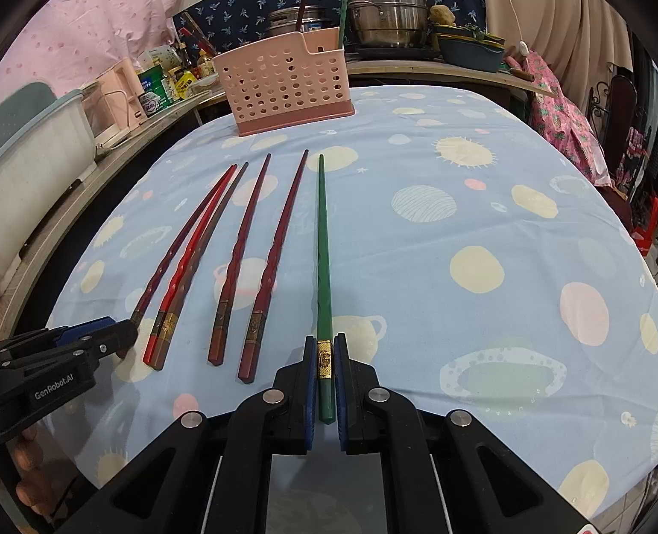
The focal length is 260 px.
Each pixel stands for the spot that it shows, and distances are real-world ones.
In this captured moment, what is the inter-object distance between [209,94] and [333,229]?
27.22 inches

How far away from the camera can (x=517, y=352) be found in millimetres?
104

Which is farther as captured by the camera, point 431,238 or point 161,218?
point 161,218

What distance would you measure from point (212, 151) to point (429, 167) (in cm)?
31.2

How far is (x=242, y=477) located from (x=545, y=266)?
18.8cm

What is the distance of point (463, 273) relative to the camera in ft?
0.460

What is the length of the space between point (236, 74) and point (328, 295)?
35.5 cm

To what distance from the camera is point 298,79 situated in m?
0.301

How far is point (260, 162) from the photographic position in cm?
27.7

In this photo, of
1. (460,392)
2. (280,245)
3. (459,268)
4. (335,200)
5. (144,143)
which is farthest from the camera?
(144,143)

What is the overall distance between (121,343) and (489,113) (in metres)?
0.528

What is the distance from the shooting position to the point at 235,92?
0.315 meters

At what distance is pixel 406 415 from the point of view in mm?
63

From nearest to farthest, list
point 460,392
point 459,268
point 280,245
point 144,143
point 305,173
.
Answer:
1. point 460,392
2. point 459,268
3. point 280,245
4. point 305,173
5. point 144,143

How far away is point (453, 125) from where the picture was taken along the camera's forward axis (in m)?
0.276

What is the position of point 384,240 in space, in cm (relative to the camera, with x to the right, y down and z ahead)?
(3.5, -1.7, 16.8)

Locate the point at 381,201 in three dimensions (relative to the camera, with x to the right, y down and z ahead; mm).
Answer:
(40, -50, 194)

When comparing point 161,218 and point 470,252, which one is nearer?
point 470,252

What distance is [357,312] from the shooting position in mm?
138

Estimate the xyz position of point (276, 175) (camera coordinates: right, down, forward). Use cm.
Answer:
(-5.1, -9.0, 24.7)

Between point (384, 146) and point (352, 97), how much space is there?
0.819ft

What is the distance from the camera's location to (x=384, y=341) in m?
0.125

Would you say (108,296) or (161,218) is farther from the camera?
(161,218)
